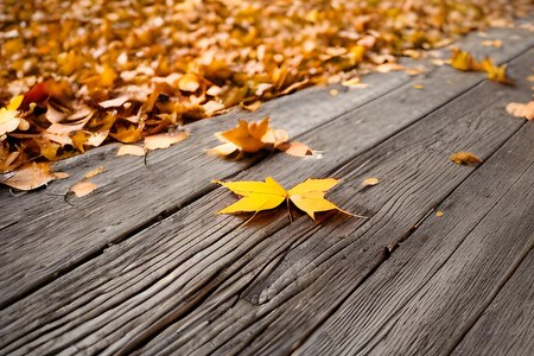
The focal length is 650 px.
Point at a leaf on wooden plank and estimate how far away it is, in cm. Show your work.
Location: (279, 194)
Edges: (213, 182), (350, 214)
Apparent size = √((350 − 213)² + (214 − 182)²) = 141 px
True size ≈ 16.9 cm
Depth = focal length × true size ÷ apparent size = 650 × 16.9 ÷ 141 = 77.9 cm
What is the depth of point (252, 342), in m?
0.603
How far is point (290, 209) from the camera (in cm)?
77.8
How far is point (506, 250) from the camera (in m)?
0.722
